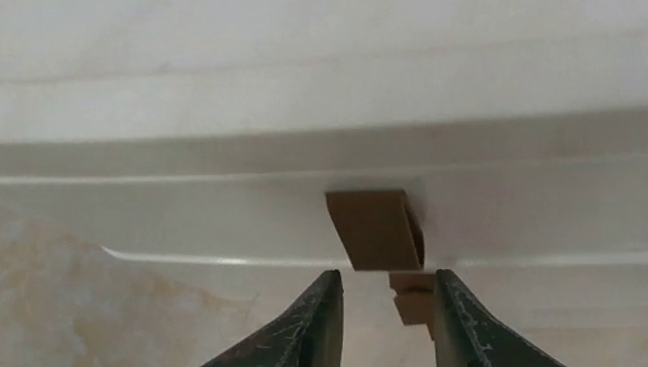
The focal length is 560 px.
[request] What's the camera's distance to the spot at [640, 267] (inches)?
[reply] ~6.6in
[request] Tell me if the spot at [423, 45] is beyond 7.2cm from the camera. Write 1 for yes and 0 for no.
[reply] 1
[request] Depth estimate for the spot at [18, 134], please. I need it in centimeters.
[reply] ~13.1cm
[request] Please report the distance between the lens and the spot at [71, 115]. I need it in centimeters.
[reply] ~12.9cm
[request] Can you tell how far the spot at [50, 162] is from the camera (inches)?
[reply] ~5.5in
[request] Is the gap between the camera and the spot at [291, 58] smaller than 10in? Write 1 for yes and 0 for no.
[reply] 1
